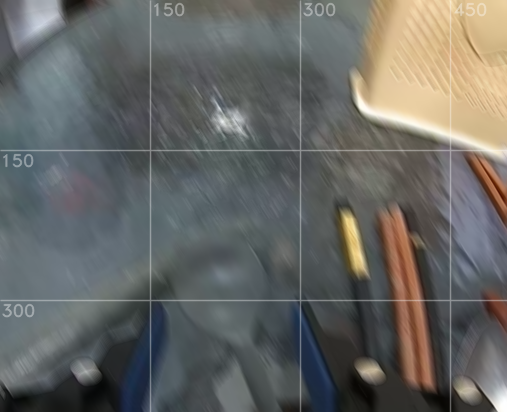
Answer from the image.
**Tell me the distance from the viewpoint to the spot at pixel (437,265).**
153 millimetres

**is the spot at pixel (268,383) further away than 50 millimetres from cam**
yes

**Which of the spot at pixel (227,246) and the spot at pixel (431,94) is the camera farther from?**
the spot at pixel (431,94)

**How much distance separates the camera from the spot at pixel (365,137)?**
208 millimetres

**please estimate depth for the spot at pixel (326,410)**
65 millimetres

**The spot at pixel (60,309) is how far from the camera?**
122 millimetres

